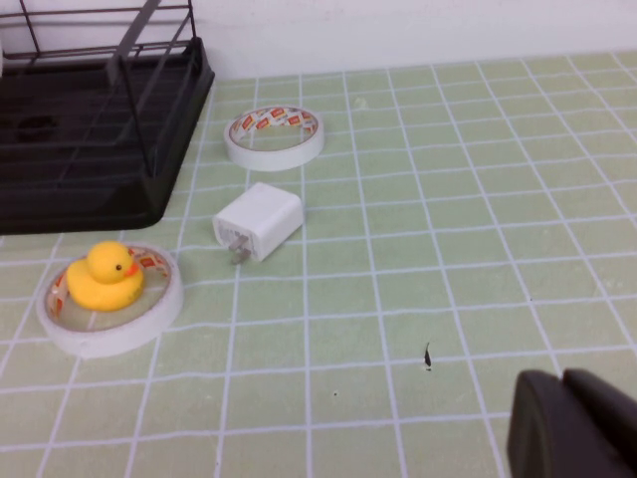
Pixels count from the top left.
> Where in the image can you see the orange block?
not in this picture
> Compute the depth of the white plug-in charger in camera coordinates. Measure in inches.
15.9 inches
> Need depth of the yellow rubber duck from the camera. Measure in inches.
14.5 inches
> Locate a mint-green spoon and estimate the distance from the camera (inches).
not in view
